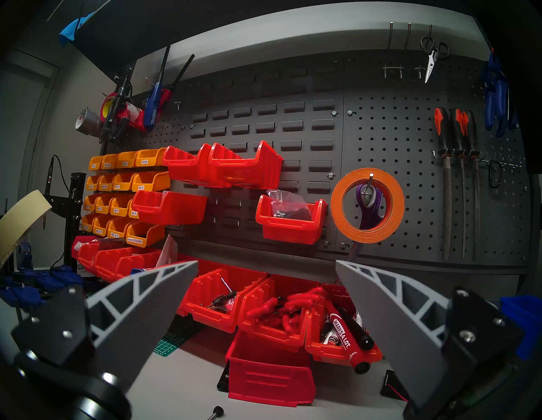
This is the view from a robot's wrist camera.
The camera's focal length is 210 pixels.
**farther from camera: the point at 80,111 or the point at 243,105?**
The point at 80,111.

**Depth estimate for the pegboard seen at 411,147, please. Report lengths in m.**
0.405 m.

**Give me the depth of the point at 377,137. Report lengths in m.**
0.431 m.

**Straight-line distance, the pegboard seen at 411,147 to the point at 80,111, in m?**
1.844 m.

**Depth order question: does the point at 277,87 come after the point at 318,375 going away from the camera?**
Yes.

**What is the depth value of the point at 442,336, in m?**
0.049 m.

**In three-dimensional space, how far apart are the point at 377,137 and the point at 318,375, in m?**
0.497 m.

